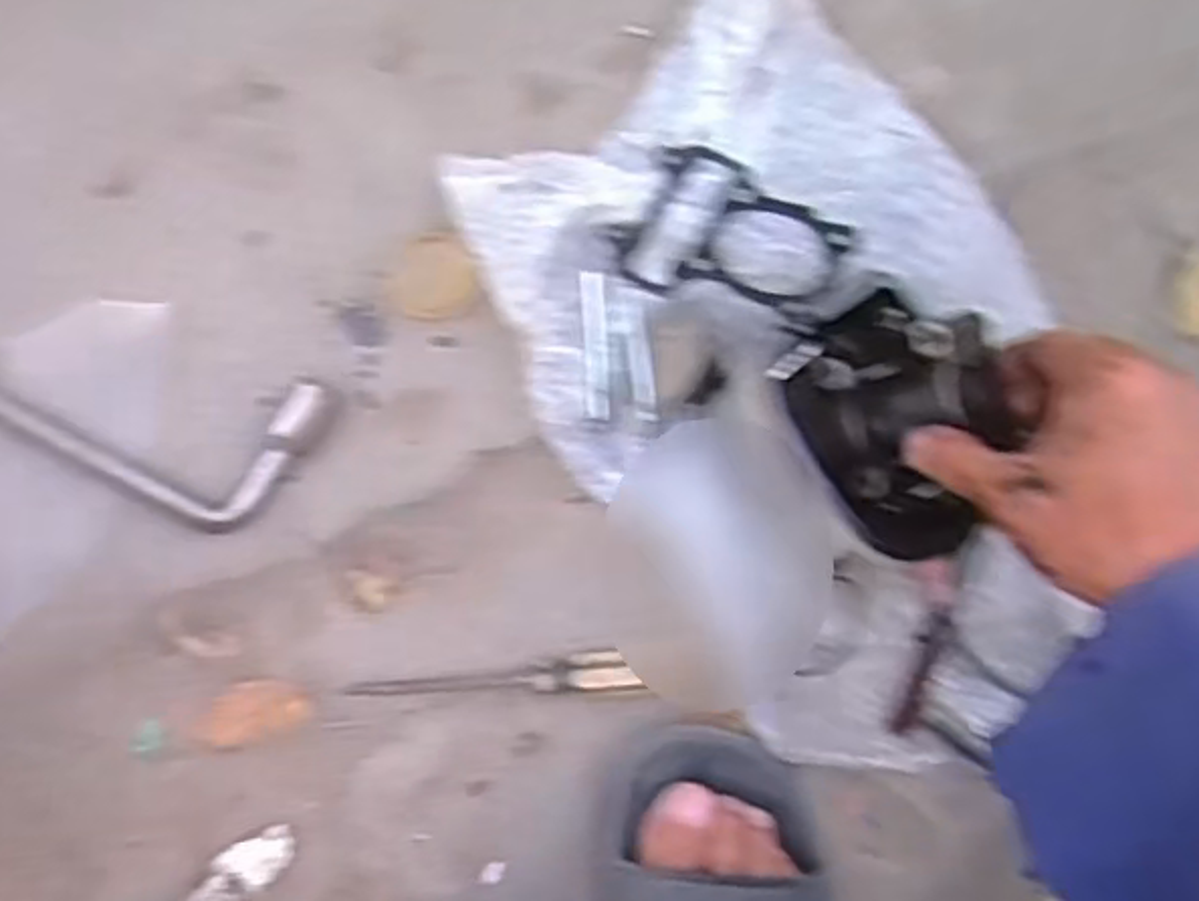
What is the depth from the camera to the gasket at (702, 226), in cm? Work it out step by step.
Edge pixels: (655, 168), (842, 272)
True span parallel to the image plane ≈ 9.7 cm
Apparent span = √((842 - 655)² + (272 - 168)²) = 214 px
Focal length ≈ 1140 px
Depth = focal length · true span / apparent span = 1140 · 9.7 / 214 = 51.7 cm
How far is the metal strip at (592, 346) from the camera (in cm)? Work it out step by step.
Edge pixels: (592, 272), (599, 422)
True span parallel to the image plane ≈ 7.0 cm
Apparent span = √((599 - 592)² + (422 - 272)²) = 150 px
Depth = focal length · true span / apparent span = 1140 · 7.0 / 150 = 53.2 cm
